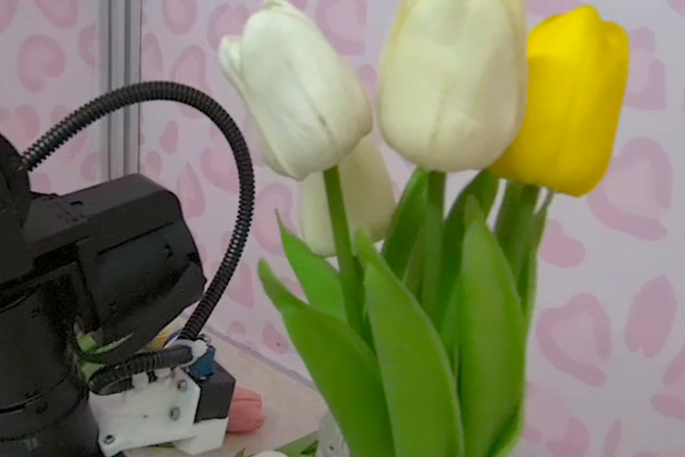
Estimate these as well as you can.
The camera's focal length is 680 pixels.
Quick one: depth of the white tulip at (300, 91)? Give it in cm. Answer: 17.6 centimeters.
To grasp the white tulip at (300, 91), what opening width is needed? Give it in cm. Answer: 2.7 centimeters.
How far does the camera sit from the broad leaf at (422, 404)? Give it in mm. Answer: 195 millimeters.
